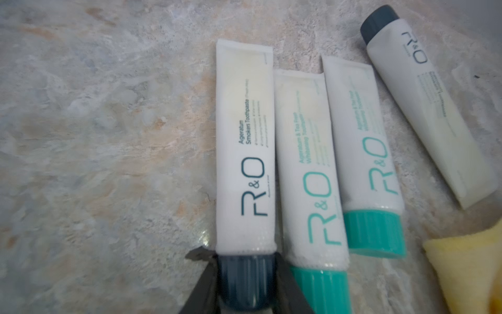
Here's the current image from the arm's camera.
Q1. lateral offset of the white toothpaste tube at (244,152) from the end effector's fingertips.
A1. Left by 0.2 cm.

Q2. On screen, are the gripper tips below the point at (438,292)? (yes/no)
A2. No.

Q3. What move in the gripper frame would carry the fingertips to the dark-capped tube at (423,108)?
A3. Right by 14.6 cm, then up by 5.6 cm, then forward by 8.4 cm.

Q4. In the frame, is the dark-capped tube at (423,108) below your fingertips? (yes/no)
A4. No.

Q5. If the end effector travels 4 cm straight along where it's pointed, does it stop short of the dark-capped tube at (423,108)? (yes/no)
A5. Yes.

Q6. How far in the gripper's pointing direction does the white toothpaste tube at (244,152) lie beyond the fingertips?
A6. 2.7 cm.

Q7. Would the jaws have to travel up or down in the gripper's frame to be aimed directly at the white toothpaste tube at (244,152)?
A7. Up.

